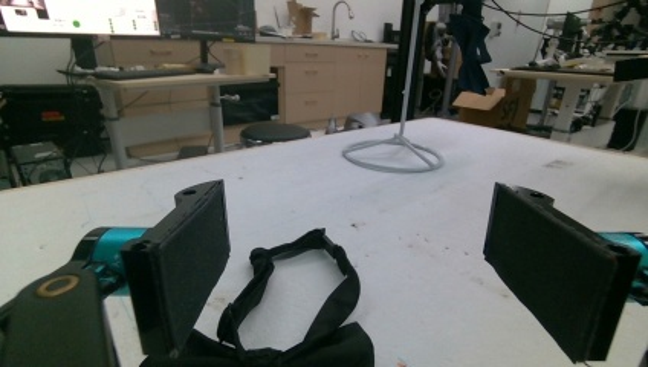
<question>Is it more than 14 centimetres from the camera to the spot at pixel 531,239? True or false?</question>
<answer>false</answer>
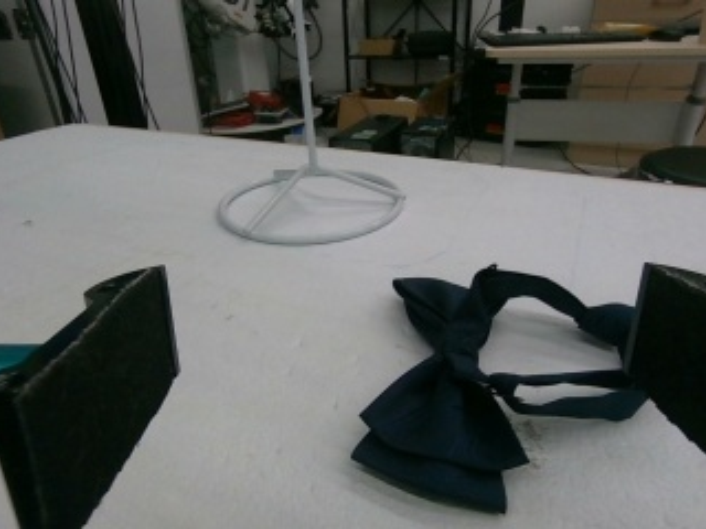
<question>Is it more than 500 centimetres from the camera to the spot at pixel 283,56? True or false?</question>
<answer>false</answer>
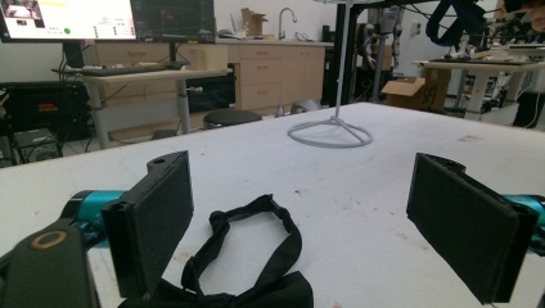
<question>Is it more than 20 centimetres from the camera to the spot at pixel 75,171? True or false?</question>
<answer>true</answer>
